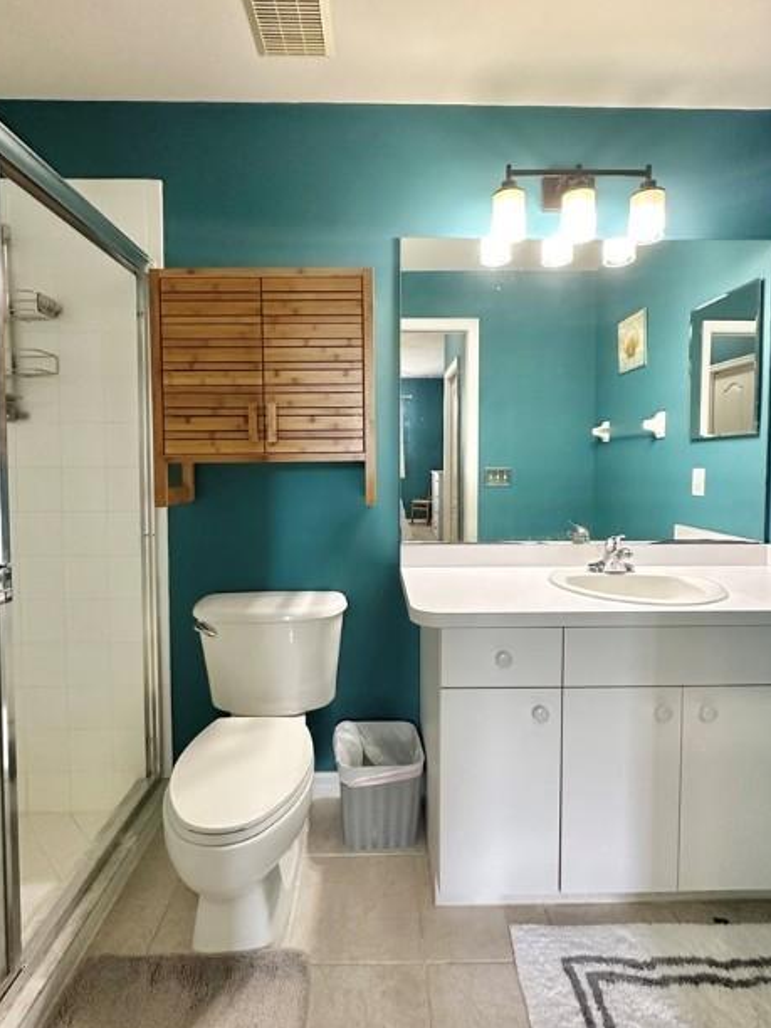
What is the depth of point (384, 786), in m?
1.66
